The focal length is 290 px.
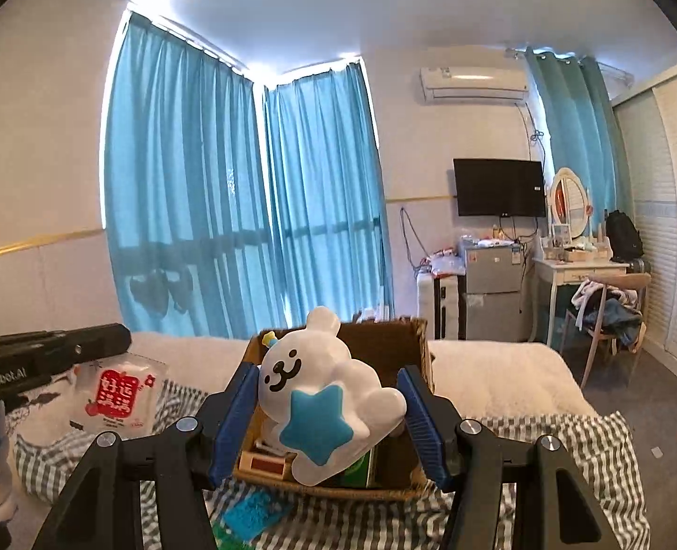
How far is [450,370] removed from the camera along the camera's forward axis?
1.729 ft

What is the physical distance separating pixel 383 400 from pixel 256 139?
2414 mm

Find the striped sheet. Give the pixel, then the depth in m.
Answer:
(377, 533), 0.271 m

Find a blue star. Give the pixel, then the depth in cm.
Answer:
(320,397), 9.1 cm

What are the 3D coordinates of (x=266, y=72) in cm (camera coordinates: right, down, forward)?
(-59.7, -176.0, 200.5)

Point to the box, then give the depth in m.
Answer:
(405,349), 0.410 m

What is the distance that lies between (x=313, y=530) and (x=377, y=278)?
6.899 feet

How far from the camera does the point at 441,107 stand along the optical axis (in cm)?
183.6

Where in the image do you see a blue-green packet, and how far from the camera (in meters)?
(254, 510), 0.315 meters

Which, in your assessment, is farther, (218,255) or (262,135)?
(262,135)

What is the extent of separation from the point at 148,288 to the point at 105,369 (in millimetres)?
1246

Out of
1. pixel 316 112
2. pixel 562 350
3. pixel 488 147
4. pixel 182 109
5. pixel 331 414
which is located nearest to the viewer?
pixel 331 414

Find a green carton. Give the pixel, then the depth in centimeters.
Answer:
(358, 470), 31.1 centimeters

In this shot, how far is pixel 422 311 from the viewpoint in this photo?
1.808 meters

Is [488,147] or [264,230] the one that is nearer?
[488,147]

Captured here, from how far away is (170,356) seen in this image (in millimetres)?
703

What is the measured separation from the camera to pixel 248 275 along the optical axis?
6.587 ft

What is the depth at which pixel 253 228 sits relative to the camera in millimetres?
2094

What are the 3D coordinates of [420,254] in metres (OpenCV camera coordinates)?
(0.619, -0.161, 2.132)

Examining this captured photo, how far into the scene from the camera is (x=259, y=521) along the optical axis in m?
0.295

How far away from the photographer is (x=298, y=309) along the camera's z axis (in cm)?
251.2

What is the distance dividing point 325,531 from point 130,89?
5.549ft
